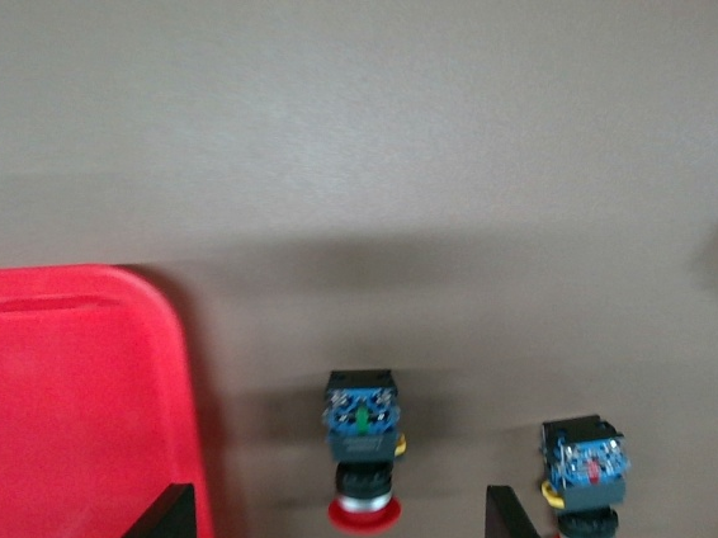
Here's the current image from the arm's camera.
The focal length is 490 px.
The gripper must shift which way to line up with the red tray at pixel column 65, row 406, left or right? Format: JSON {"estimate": "left"}
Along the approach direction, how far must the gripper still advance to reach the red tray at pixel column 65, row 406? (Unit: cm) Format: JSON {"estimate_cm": 8.9}
